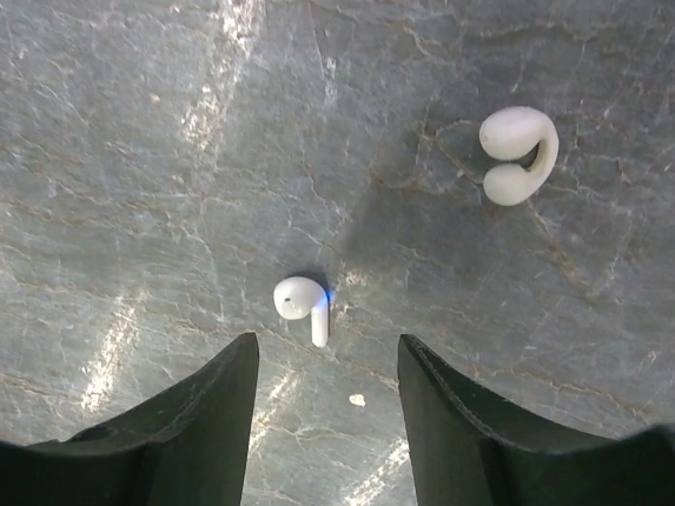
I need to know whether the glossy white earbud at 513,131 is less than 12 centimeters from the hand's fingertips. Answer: yes
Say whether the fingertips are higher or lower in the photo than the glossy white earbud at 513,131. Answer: lower
